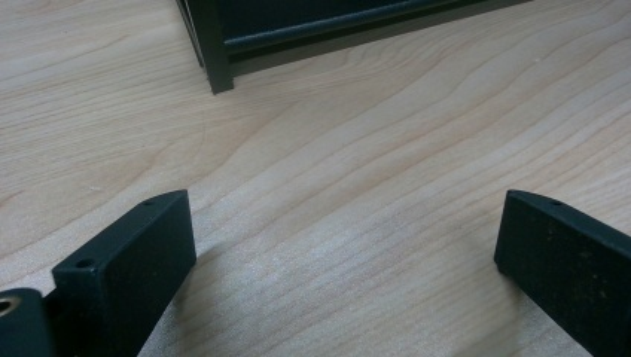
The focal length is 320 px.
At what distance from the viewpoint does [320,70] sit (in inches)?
4.43

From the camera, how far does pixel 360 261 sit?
0.07 metres

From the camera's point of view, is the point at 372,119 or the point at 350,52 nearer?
the point at 372,119

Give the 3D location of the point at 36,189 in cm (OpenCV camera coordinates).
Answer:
(-7.2, 0.3, 8.2)

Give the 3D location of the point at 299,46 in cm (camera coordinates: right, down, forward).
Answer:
(-0.6, -4.9, 12.1)

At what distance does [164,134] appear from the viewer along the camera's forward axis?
0.09 metres

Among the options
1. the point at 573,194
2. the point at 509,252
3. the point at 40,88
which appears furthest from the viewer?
the point at 40,88

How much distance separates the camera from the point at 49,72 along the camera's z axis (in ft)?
0.37

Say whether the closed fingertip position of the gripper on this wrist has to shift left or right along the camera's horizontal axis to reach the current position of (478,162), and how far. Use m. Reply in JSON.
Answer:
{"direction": "right", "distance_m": 0.035}

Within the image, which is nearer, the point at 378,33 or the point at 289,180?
the point at 289,180

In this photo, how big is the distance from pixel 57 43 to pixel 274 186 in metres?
0.11

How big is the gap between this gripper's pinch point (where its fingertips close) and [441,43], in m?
0.07

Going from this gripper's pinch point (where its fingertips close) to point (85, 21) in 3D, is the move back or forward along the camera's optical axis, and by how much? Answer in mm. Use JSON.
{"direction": "forward", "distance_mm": 22}

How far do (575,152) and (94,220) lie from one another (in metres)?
0.13

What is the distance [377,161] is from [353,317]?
41mm

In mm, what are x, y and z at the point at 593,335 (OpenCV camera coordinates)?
(40, 22, 46)

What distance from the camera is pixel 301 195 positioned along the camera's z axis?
81mm

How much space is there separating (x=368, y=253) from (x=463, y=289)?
2.1 centimetres

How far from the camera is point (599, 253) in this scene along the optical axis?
44 millimetres

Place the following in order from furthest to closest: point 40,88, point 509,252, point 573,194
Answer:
point 40,88
point 573,194
point 509,252

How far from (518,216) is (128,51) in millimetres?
136

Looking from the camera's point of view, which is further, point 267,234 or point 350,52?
point 350,52

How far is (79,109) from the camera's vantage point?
10.1cm

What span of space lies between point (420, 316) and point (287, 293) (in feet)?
0.09

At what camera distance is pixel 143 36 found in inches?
5.02

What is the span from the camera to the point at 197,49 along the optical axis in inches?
4.28

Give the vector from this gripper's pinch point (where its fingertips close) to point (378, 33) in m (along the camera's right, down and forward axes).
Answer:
(0.015, -0.065, 0.014)
